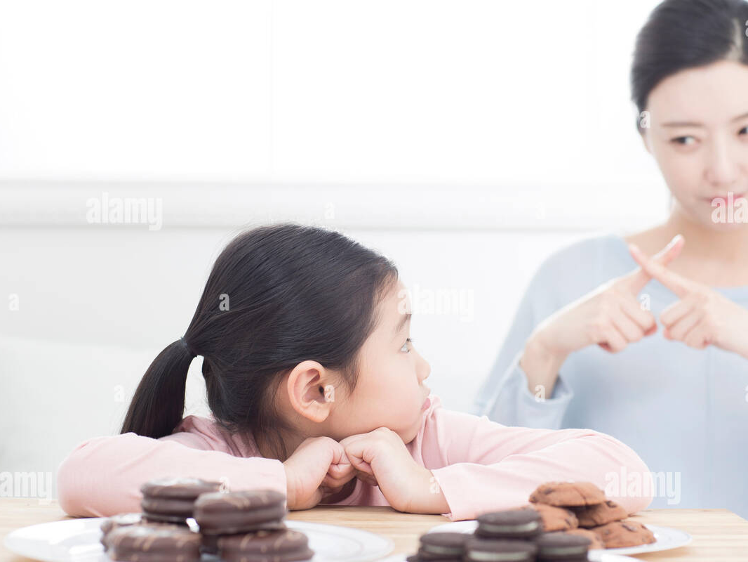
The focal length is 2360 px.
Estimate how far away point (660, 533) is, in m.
1.79
